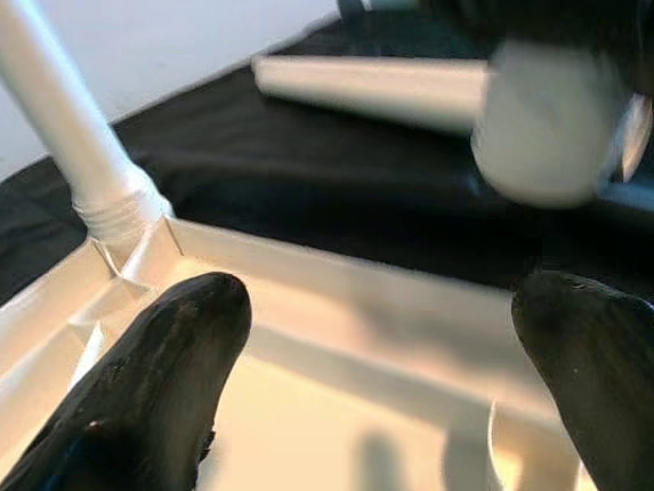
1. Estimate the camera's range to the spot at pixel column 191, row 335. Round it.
7 cm
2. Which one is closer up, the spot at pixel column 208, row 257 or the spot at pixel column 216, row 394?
the spot at pixel column 216, row 394
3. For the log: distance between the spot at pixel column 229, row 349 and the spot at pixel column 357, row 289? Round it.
15 cm
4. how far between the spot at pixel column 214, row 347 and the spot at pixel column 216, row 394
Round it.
1 cm
